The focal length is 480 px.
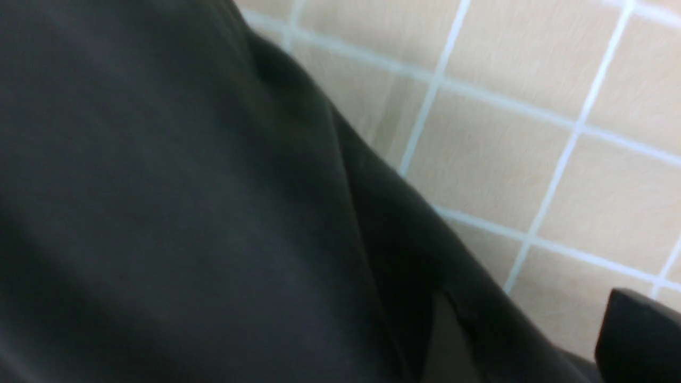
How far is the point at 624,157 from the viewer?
0.147m

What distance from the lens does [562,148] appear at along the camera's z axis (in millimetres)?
146

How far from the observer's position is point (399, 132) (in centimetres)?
14.5

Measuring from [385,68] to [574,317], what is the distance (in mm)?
99

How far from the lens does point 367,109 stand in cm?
14.4

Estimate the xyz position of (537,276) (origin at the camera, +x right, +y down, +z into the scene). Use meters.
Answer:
(0.059, 0.024, 0.153)

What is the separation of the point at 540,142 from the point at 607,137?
0.79 inches

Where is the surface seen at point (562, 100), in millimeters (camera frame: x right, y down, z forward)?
(63, -30, 144)

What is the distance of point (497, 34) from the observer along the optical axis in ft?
0.464

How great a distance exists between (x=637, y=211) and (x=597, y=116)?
0.032 meters

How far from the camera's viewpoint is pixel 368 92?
14.3 centimetres

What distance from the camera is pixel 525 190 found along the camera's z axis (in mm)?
148

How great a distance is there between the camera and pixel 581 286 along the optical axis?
6.03 inches

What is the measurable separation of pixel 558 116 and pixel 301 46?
0.079 m

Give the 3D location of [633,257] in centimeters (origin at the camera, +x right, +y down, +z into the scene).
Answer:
(8.8, 1.8, 15.2)

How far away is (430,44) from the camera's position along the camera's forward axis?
142mm

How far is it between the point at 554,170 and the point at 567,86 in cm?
2.5

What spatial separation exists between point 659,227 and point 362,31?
0.109m
